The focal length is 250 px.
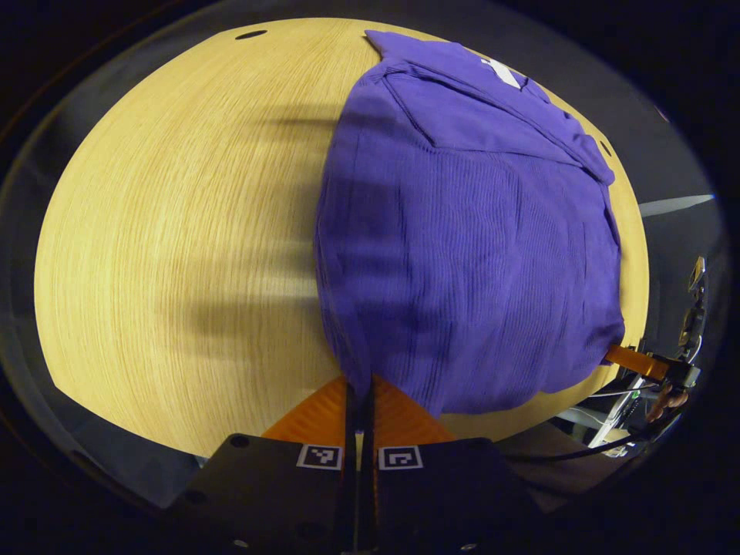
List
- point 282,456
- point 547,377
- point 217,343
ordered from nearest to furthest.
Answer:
point 282,456
point 217,343
point 547,377

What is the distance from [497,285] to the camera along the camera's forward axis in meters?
0.155

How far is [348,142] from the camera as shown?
0.147 m

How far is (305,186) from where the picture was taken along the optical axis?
0.151 m

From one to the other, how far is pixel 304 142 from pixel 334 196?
63 millimetres

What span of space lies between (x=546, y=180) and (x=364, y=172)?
0.605ft

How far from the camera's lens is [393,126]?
5.95 inches

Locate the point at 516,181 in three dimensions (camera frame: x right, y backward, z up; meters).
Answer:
(0.124, -0.168, 0.092)

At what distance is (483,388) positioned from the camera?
0.153 meters

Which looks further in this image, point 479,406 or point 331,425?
point 479,406

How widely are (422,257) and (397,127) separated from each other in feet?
0.372

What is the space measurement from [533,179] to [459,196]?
101mm

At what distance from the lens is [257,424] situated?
0.437 ft

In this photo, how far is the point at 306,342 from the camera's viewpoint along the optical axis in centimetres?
14.5

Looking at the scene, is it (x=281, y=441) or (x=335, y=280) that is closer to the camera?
(x=281, y=441)

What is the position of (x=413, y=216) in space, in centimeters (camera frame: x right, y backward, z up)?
(2.7, -14.8, 4.3)

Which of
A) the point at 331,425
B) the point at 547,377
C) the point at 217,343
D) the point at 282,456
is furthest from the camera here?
the point at 547,377

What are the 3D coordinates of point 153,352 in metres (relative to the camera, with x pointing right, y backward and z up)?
(-0.154, -0.118, -0.060)

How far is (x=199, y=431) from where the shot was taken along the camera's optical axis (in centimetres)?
12.0

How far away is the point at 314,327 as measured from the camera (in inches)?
5.79

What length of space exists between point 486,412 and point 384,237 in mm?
176

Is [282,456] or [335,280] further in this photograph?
[335,280]

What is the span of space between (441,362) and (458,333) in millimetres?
24
